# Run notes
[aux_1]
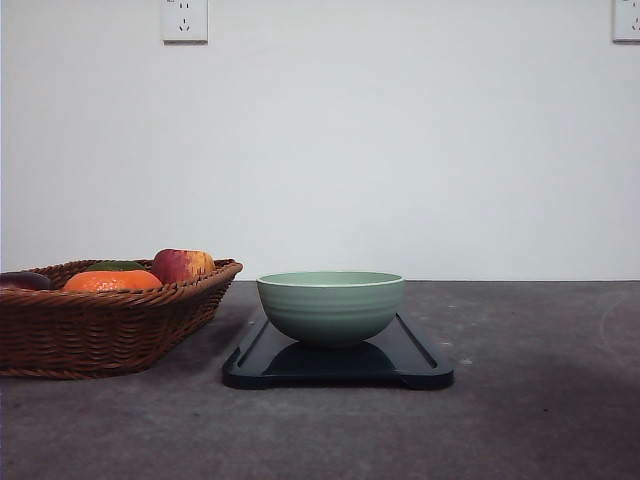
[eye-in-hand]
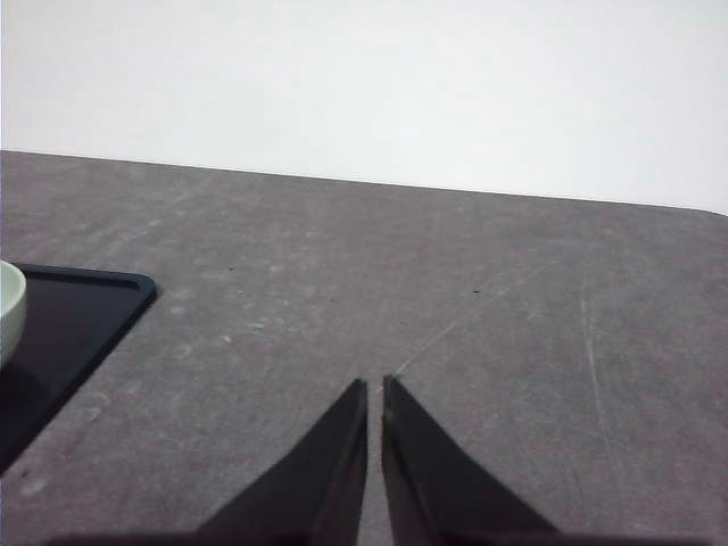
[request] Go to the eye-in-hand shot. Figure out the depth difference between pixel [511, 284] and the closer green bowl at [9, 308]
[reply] 200 mm.
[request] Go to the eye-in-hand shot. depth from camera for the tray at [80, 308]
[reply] 395 mm.
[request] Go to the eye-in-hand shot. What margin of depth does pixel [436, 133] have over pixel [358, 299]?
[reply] 250 mm.
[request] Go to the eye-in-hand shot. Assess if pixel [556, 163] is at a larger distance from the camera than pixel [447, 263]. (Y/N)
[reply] Y.
